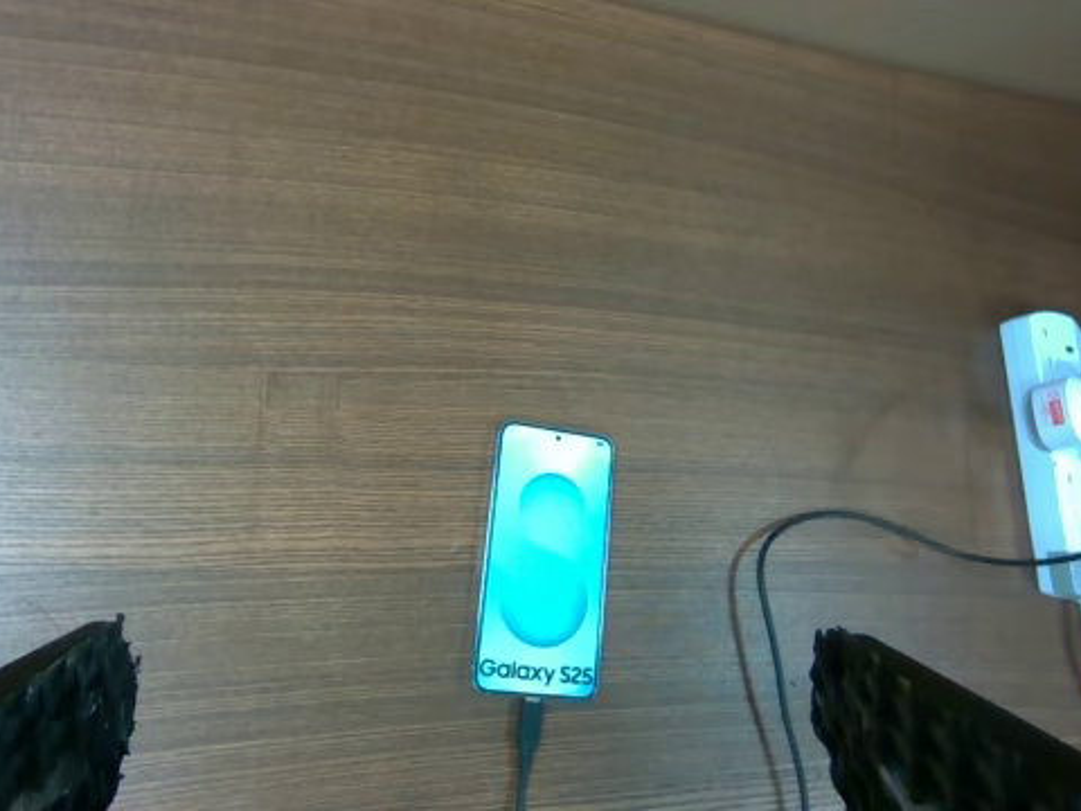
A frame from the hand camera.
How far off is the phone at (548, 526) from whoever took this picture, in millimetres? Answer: 409 millimetres.
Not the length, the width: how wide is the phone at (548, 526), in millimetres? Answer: 70 millimetres.
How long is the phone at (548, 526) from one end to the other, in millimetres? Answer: 144 millimetres.
